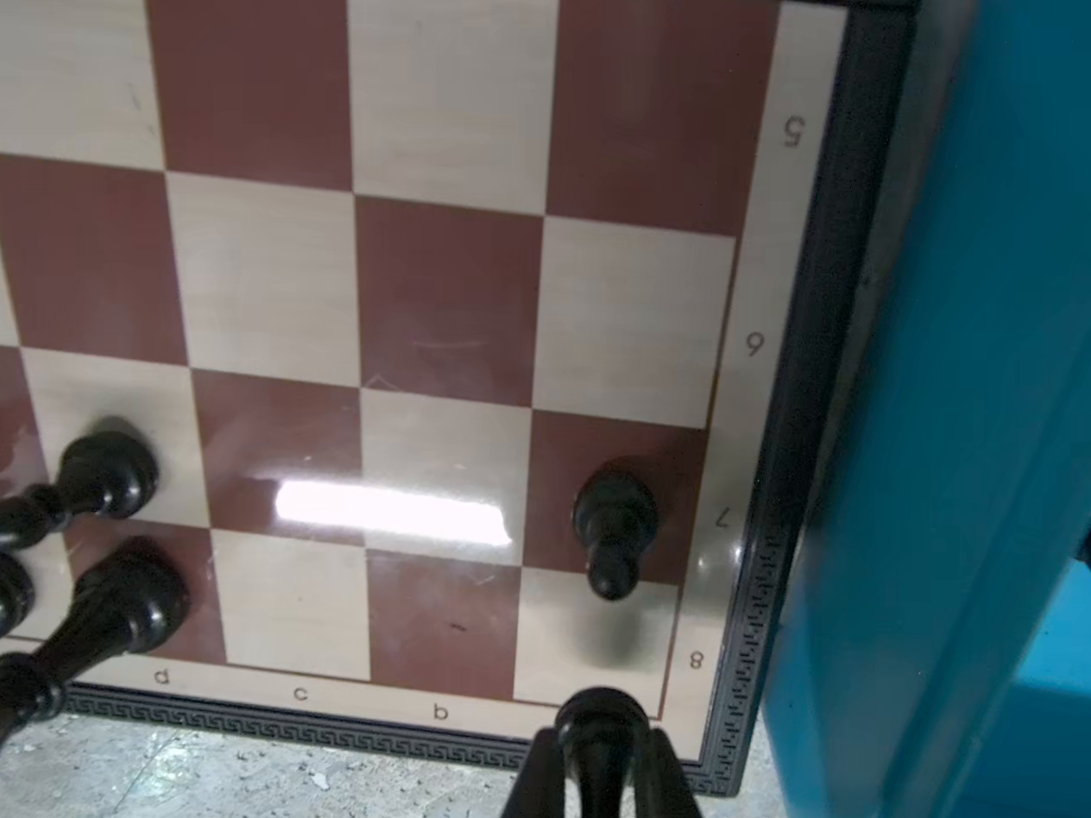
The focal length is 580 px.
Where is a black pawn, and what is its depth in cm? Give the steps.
Location: (611, 518)
Edge pixels: (578, 541), (658, 519)
Span in the image = sqrt((658 - 578)**2 + (541 - 519)**2) = 83 px
True span ~ 1.5 cm
Distance from the camera = focal length * true span / span in the image = 580 * 1.5 / 83 = 10.5 cm
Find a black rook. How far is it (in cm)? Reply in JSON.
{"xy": [595, 777], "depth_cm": 9.1}
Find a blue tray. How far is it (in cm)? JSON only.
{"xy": [1001, 367], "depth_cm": 7.3}
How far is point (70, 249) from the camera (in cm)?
9.9
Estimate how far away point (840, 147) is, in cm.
8.9
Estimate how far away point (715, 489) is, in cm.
10.8
